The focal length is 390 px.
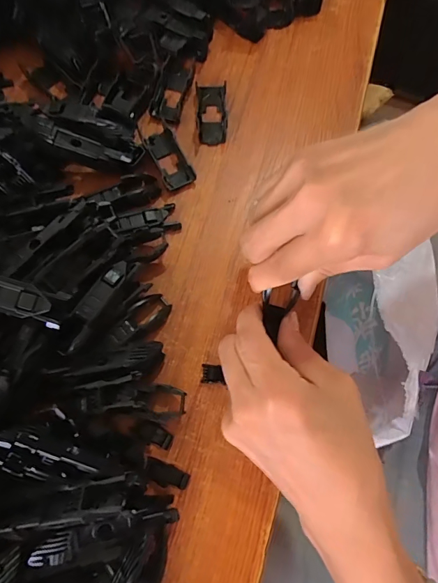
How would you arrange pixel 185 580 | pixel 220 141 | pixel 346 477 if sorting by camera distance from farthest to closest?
pixel 220 141
pixel 185 580
pixel 346 477

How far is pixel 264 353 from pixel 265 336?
14mm

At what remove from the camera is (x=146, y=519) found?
0.209 m

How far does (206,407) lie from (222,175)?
165 mm

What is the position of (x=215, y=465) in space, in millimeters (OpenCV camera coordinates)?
(-2, 104, 235)

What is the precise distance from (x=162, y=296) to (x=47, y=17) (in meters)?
0.225

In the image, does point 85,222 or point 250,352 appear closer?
point 250,352

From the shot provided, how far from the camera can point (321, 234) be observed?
0.167 metres

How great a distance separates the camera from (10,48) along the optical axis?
302mm

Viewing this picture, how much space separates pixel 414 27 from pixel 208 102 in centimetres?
76.0

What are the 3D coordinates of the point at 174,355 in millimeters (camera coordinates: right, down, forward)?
(-29, 41, 254)

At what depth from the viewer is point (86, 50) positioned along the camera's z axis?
0.980 ft

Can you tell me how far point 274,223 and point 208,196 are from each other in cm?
11.4

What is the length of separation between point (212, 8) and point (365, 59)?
5.32 inches

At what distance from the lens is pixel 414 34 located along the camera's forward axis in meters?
0.816

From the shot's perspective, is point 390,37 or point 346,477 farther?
point 390,37

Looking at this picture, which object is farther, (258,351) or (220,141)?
(220,141)

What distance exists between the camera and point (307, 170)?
17.8cm

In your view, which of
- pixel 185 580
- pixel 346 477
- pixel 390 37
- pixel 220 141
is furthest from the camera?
pixel 390 37

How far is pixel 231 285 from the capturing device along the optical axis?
0.878ft

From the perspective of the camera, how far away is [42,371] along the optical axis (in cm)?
22.2

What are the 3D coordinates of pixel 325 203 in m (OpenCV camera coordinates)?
(0.045, -0.037, 0.164)

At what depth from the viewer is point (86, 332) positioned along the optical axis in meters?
0.225
